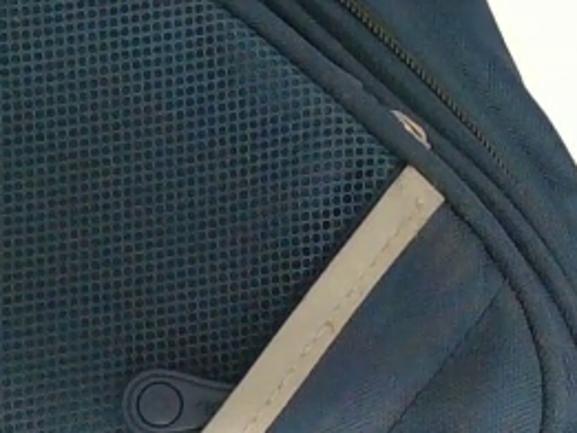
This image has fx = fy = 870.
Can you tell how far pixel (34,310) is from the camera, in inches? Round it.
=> Pixel (34,310) sits about 6in away.
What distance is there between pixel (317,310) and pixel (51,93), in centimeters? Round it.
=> About 7cm apart.
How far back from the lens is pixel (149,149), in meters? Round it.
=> It's roughly 0.17m from the lens.
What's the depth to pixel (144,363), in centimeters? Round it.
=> Estimated at 16cm.
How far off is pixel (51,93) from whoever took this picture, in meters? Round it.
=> 0.17m or so.
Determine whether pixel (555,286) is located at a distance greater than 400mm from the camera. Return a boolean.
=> False
